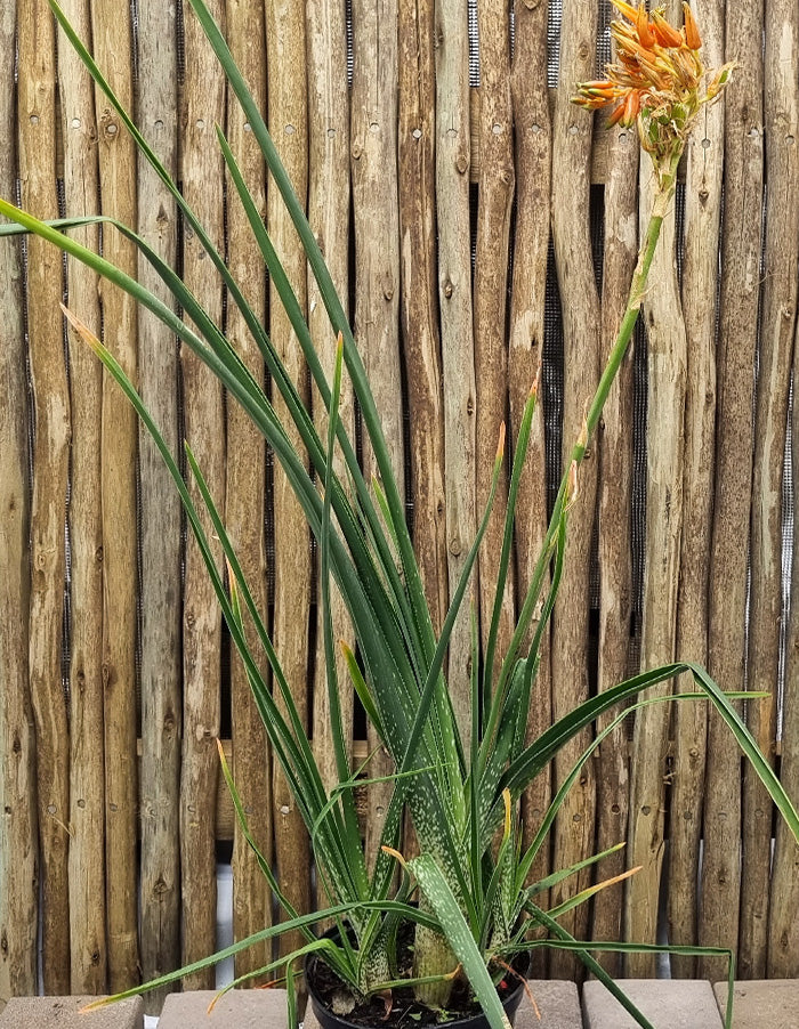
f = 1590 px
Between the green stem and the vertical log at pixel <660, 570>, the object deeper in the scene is the vertical log.
